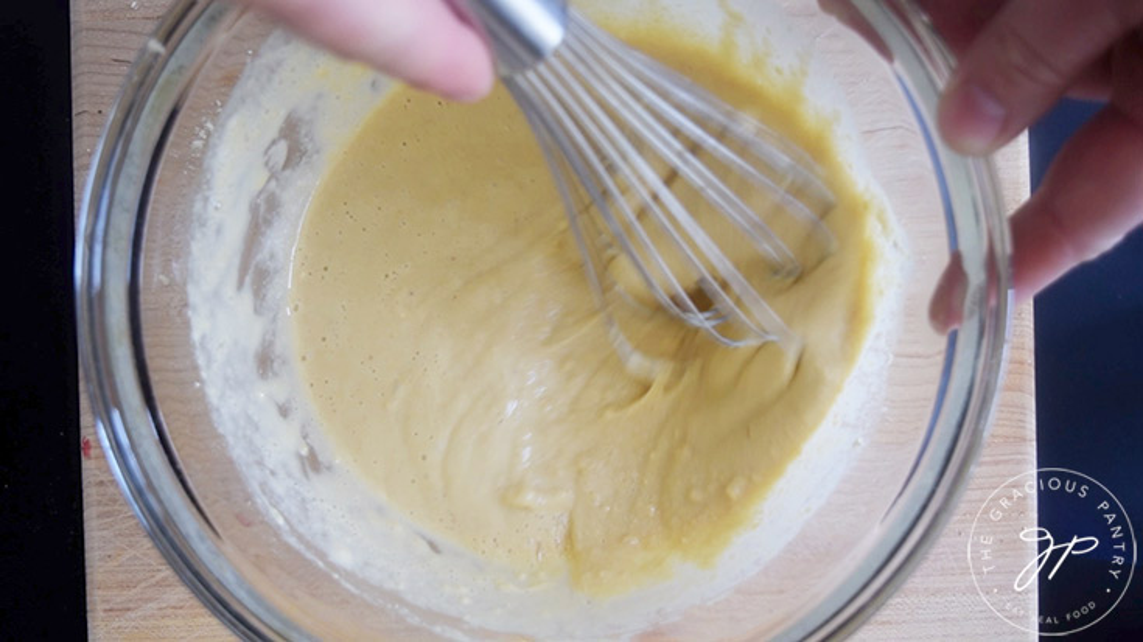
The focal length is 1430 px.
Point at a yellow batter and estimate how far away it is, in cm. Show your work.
Pixel: (538, 359)
Endpoints: (296, 252), (800, 443)
Apparent size = √((800 − 296)² + (443 − 252)²) = 539 px
Real size ≈ 13.5 cm
Distance from the camera = focal length × real size ÷ apparent size = 1430 × 13.5 ÷ 539 = 35.8 cm
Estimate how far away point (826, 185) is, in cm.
34.1
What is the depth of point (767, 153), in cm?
34.5
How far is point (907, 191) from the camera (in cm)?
32.6
